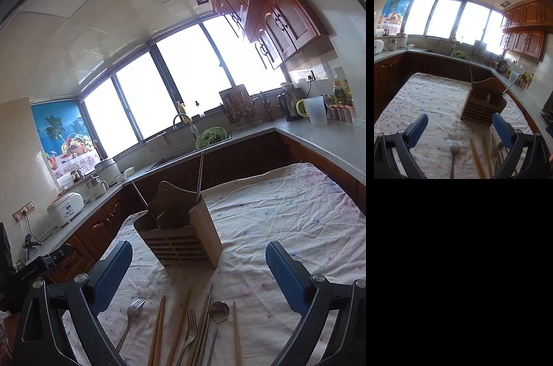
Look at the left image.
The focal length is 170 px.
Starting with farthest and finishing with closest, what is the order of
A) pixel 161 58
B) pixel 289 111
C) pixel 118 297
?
pixel 161 58 → pixel 289 111 → pixel 118 297

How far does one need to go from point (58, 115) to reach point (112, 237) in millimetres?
1788

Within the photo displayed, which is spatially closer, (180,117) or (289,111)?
(289,111)

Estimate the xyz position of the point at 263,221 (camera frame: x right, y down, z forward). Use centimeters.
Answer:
(19.2, 9.1, 37.6)

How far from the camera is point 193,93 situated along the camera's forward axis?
1816 mm

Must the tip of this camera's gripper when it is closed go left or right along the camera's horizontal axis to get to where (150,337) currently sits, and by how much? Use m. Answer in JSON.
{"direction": "left", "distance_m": 0.077}

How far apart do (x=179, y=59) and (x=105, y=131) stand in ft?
4.66

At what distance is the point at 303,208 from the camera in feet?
1.10

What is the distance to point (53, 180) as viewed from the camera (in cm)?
144.7

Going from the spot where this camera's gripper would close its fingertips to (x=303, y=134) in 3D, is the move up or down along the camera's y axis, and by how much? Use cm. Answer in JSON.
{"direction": "up", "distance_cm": 29.1}

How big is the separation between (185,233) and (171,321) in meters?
0.17

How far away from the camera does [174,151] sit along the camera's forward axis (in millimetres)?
1924

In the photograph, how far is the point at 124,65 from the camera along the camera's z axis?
182.4 cm

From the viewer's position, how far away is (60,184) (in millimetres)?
1514

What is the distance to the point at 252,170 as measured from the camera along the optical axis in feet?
4.14

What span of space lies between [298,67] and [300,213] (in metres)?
1.64

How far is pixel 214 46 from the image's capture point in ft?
4.98

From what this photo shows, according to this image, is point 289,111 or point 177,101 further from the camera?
point 177,101

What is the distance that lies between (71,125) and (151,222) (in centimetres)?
232.9

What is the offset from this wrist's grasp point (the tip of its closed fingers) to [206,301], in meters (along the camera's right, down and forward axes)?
(0.025, 0.163, 0.124)

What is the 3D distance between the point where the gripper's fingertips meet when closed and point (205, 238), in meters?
0.20

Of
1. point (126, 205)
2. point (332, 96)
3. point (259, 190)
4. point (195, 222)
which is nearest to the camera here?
point (195, 222)

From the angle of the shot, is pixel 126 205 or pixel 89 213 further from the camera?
pixel 126 205

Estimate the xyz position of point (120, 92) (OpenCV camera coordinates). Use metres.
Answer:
(-0.868, -1.233, 2.008)

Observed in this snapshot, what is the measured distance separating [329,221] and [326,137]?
0.48 meters

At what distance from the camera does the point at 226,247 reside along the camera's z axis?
35.9 centimetres

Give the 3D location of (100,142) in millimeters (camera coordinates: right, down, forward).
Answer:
(-1245, -618, 2349)
